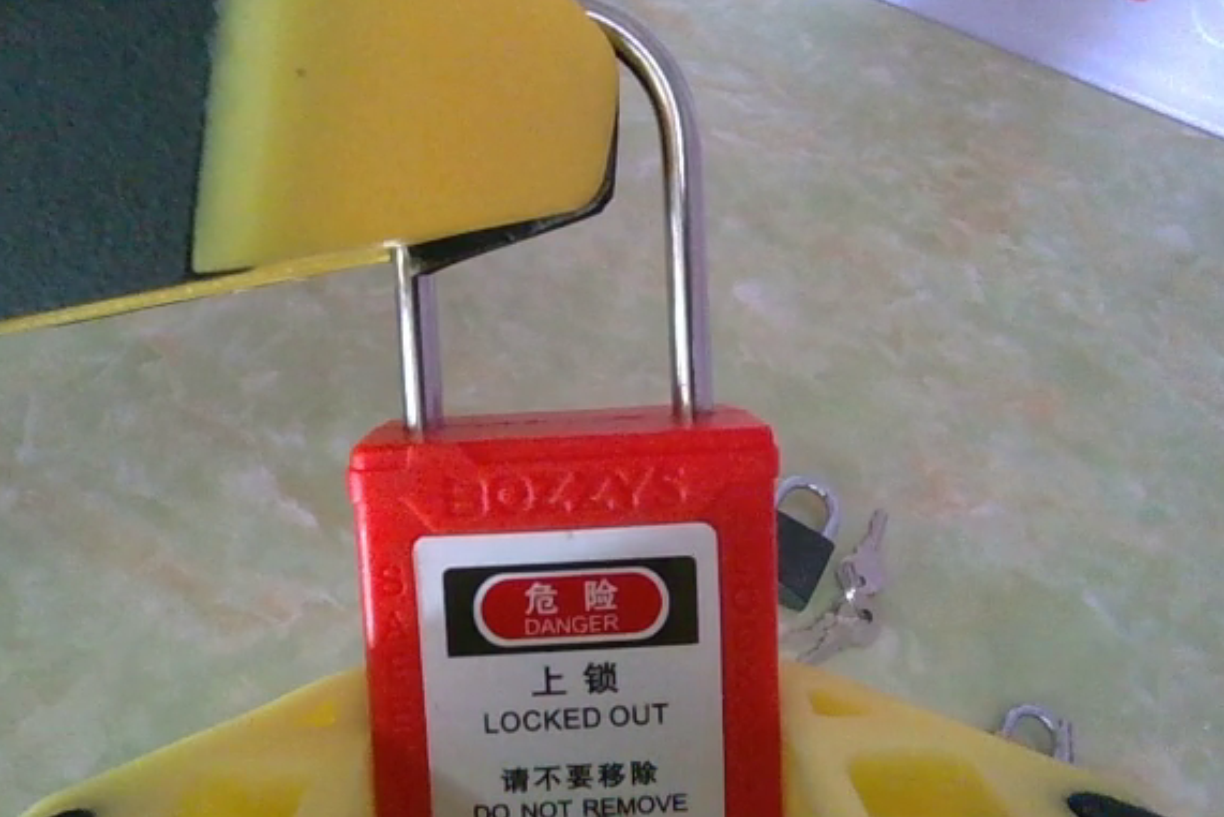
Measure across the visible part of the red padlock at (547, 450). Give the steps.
True span: about 3.8 cm
Edge pixels: (354, 453), (774, 448)
Apparent span = sqrt((774 - 354)^2 + (453 - 448)^2) = 420 px
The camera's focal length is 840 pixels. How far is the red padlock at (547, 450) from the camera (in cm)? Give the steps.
Depth = focal length * true span / apparent span = 840 * 3.8 / 420 = 7.6 cm
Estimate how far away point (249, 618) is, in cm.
27.7
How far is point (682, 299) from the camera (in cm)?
8.6
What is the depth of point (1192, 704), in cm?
28.9
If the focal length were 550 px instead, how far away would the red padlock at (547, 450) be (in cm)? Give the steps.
Depth = focal length * true span / apparent span = 550 * 3.8 / 420 = 5.0 cm
